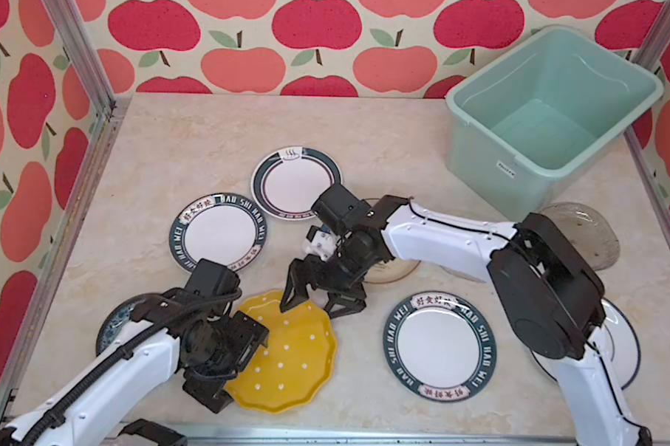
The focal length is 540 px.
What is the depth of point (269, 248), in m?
1.000
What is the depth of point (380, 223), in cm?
71.2
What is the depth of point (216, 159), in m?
1.135
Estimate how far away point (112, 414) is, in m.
0.500
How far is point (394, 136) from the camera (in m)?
1.177
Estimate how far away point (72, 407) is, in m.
0.477
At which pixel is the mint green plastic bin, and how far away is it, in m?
(514, 131), 1.192 m
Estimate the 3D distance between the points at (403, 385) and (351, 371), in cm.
8.5
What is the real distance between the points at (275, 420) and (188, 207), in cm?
42.0
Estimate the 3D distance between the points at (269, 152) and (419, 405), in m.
0.560
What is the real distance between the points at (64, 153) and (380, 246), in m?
0.725
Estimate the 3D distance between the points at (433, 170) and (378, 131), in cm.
15.3
